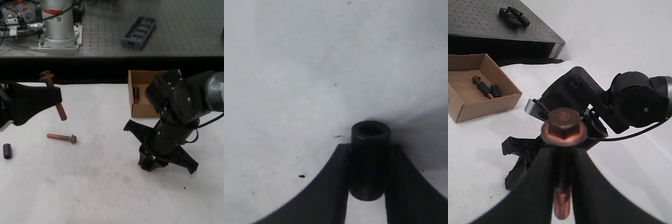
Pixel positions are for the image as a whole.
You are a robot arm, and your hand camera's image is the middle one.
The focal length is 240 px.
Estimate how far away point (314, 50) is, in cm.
11.0
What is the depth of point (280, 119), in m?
0.129
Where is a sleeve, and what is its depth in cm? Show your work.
Location: (369, 165)
Edges: (367, 201), (371, 120)
Span in the image = √((371 - 367)² + (201 - 120)²) = 81 px
Physical span ≈ 3.6 cm
Distance = focal length · physical span / span in the image = 240 · 3.6 / 81 = 10.7 cm
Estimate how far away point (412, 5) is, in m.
0.093
